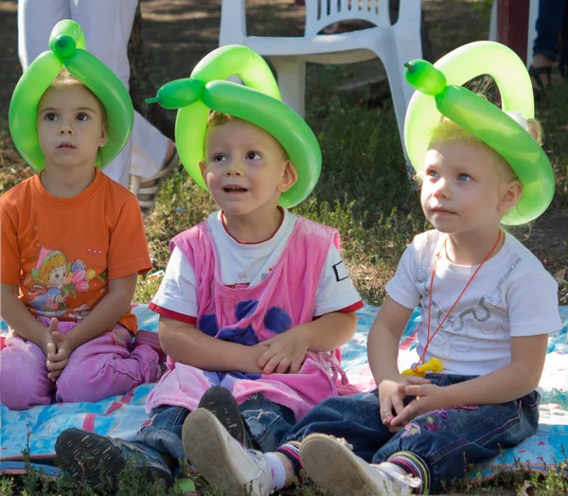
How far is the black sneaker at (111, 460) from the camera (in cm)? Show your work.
Edge pixels: (55, 449), (173, 480)
Real size across the line of sight ≈ 31.7 cm
Size in pixels = √((173 - 55)² + (480 - 449)²) = 122 px
Focal length ≈ 970 px
Distance = focal length × real size / size in pixels = 970 × 31.7 / 122 = 252.0 cm
